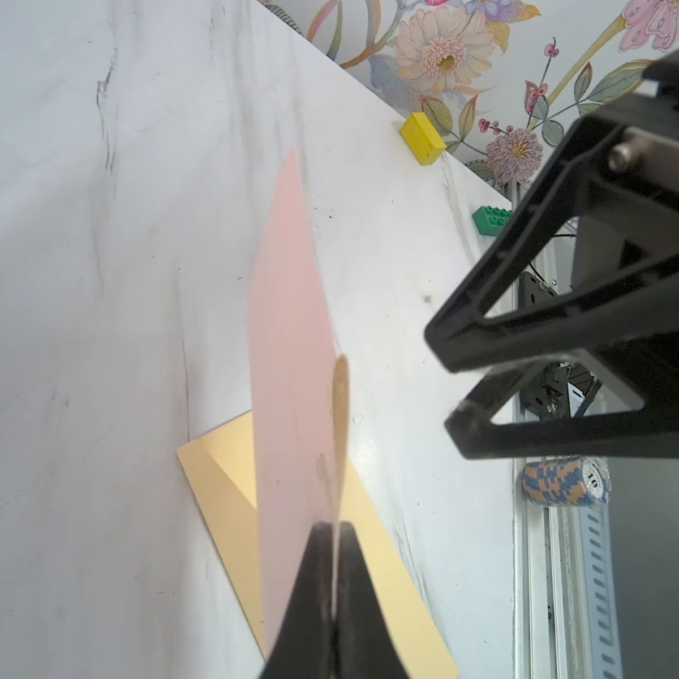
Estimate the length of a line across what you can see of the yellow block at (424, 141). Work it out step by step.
Physical size: about 6.7 cm
Opposite edges: (408, 118), (437, 159)
Size in pixels = sqrt((437 - 408)^2 + (159 - 118)^2) = 50 px
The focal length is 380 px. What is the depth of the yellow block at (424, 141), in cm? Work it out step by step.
Distance from the camera = focal length * physical size / size in pixels = 380 * 6.7 / 50 = 50.9 cm
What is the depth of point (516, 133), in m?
0.606
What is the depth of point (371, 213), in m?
0.435
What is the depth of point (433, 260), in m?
0.454
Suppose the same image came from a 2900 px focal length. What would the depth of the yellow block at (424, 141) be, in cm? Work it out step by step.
Distance from the camera = focal length * physical size / size in pixels = 2900 * 6.7 / 50 = 388.6 cm
